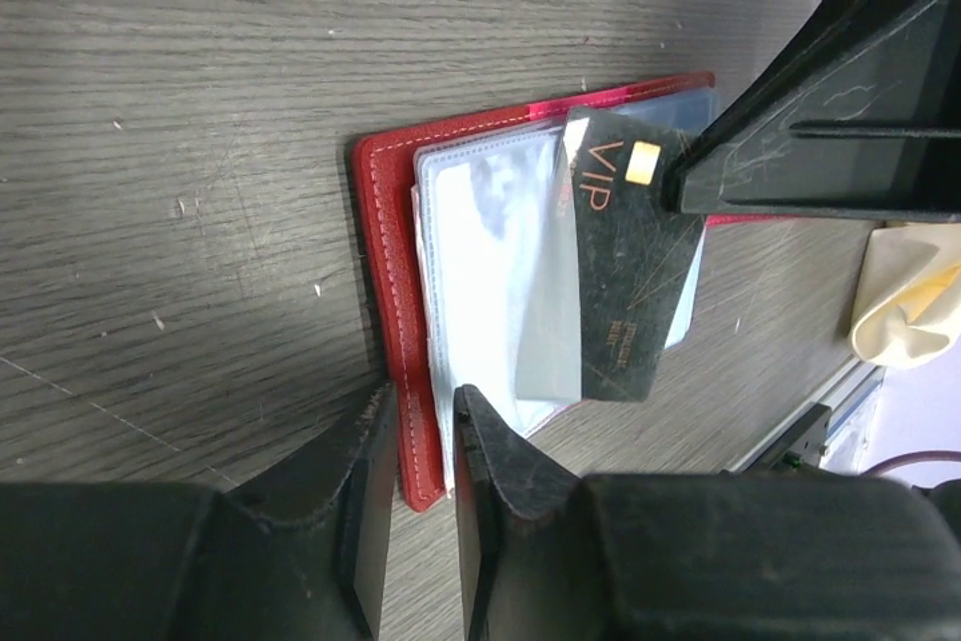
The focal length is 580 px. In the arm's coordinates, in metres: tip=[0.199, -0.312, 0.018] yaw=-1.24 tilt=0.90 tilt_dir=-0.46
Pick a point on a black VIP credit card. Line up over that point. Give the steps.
Black VIP credit card: pixel (635, 239)
Spot straight below the gripper: (416, 391)
Gap right in the image ≈ 0.069 m
Gap up in the image ≈ 0.034 m
Image right, in the arm's axes = (cos(yaw), sin(yaw)) = (cos(-1.24), sin(-1.24)) = (0.325, -0.946)
Image up, in the arm's axes = (-sin(yaw), cos(yaw)) = (0.946, 0.325)
Move = gap right × image right + gap up × image up = 0.069 × (0.325, -0.946) + 0.034 × (0.946, 0.325) = (0.055, -0.054) m
Target = tip + move = (0.199, -0.312) + (0.055, -0.054) = (0.254, -0.366) m
Distance to move = √(0.055² + (-0.054)²) = 0.077 m
Lined up already (within 0.02 m)? 0.077 ≥ 0.02, so no
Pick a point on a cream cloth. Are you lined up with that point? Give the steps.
Cream cloth: pixel (926, 286)
Spot straight below the gripper: (416, 391)
Gap right in the image ≈ 0.428 m
Gap up in the image ≈ -0.029 m (measured in the arm's xy plane; from this camera angle, the point appears above the landing spot)
Image right, in the arm's axes = (cos(yaw), sin(yaw)) = (cos(-1.24), sin(-1.24)) = (0.325, -0.946)
Image up, in the arm's axes = (-sin(yaw), cos(yaw)) = (0.946, 0.325)
Move = gap right × image right + gap up × image up = 0.428 × (0.325, -0.946) + (-0.029) × (0.946, 0.325) = (0.112, -0.414) m
Target = tip + move = (0.199, -0.312) + (0.112, -0.414) = (0.311, -0.726) m
Distance to move = √(0.112² + (-0.414)²) = 0.429 m
Lined up (within 0.02 m)? 0.429 ≥ 0.02, so no
